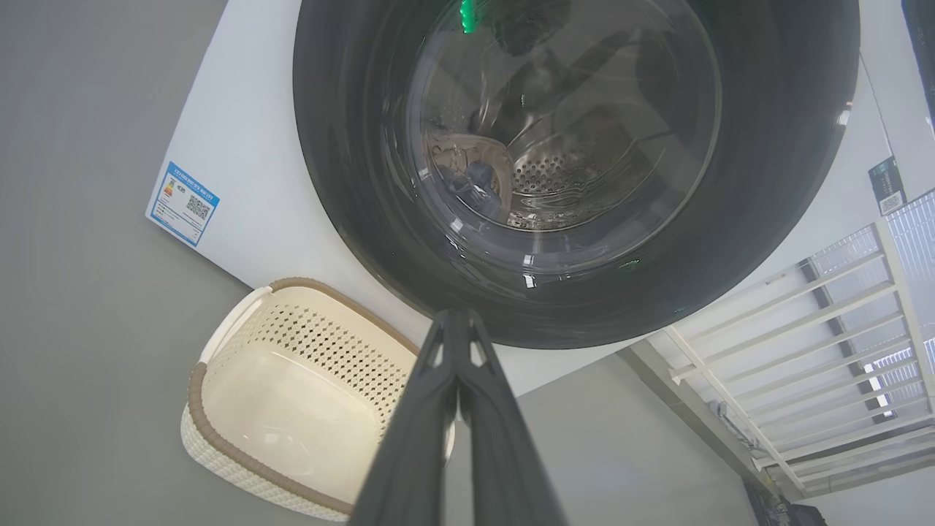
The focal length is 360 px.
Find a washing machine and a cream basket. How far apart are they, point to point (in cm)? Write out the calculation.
Washing machine: pixel (722, 141), depth ≈ 31.0 cm
Cream basket: pixel (303, 367), depth ≈ 51.7 cm
Gap in the image plane ≈ 53.7 cm
Depth gap = 51.7 - 31.0 = 20.7 cm
Straight-line distance = sqrt(gap in the image plane^2 + depth gap^2) = sqrt(53.7^2 + 20.7^2) = 57.6 cm
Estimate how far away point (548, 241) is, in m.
0.43
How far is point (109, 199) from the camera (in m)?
0.46
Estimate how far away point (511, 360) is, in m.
0.52
